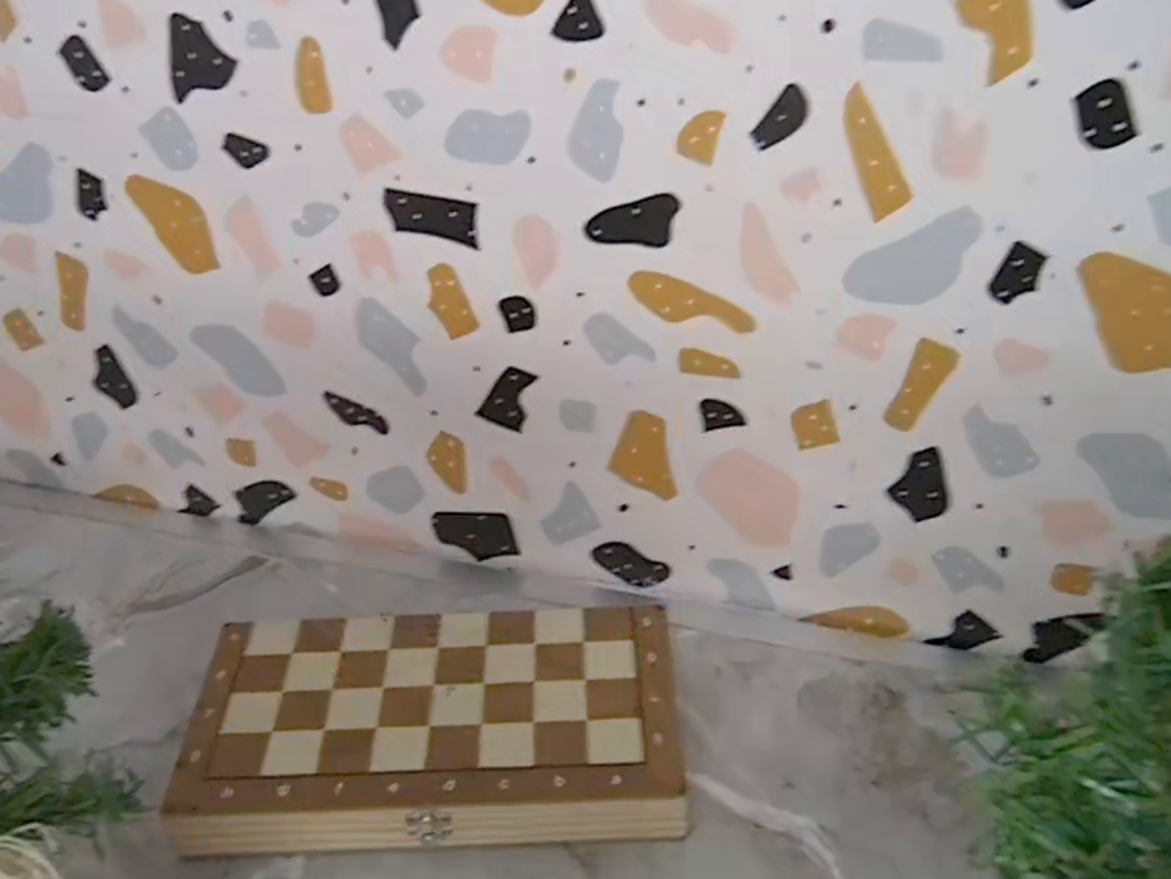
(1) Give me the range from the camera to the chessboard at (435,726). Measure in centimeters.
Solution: 51.4 centimeters
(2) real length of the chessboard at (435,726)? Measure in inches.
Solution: 9.4 inches
